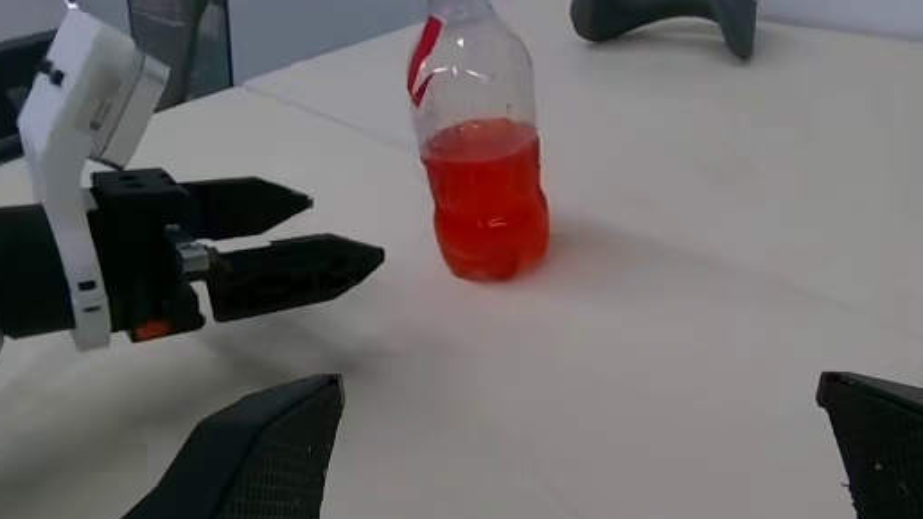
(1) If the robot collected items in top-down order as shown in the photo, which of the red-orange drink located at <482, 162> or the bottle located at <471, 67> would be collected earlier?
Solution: the bottle
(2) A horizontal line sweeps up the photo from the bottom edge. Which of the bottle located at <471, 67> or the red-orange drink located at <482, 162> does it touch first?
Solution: the red-orange drink
